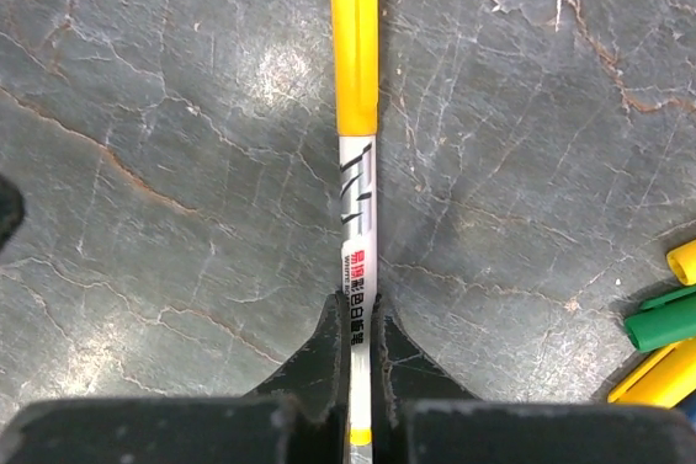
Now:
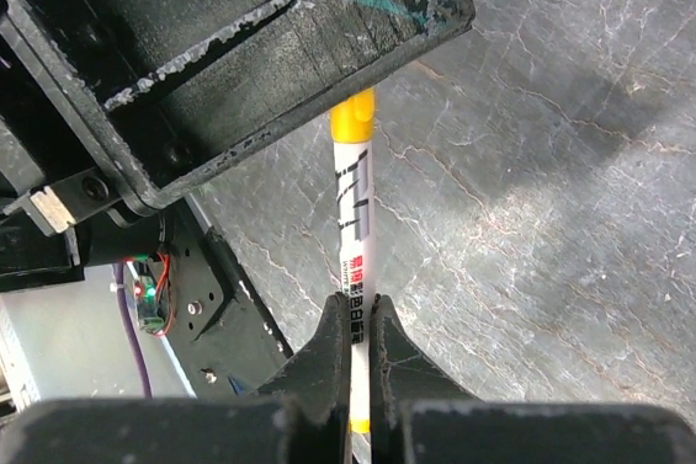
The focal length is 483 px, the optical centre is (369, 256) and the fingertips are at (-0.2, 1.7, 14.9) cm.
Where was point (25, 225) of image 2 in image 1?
out of view
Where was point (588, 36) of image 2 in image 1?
[396, 162]
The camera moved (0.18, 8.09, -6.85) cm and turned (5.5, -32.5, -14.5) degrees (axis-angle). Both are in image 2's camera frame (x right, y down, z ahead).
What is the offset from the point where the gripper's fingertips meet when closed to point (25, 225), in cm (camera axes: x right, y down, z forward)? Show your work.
Match in image 1: out of view, so can't triangulate
Depth by eye ≈ 27.2 cm
Right of the camera ≈ -19.7 cm
Down from the camera ≈ -1.7 cm
From the fingertips = (right, down, depth) − fingertips = (-19.7, -1.7, 27.2) − (-0.2, 1.7, 14.9) = (-19.5, -3.4, 12.3) cm
Between the fingers? no
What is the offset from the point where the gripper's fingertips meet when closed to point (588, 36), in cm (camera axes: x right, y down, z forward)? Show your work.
Match in image 1: (396, 162)
Lens distortion: small
Without the rotation = (396, 162) rotated by (-5.5, 32.5, 14.5) degrees = (734, 246)
Disparity in y = 246 − 36 = 210 px
Pixels from centre = 246 − 256 = -10 px
Depth = (focal length × move down − pixels from centre × move ahead) / disparity = (483 × 8.09 − (-10) × (-6.85)) / 210 = (3907.47 − 68.5) / 210 = 3838.97 / 210 = 18.3 cm
Right of the camera ≈ 8.4 cm
Down from the camera ≈ -8.5 cm
From the fingertips = (right, down, depth) − fingertips = (8.4, -8.5, 18.3) − (-0.2, 1.7, 14.9) = (8.6, -10.2, 3.4) cm
Between the fingers? no
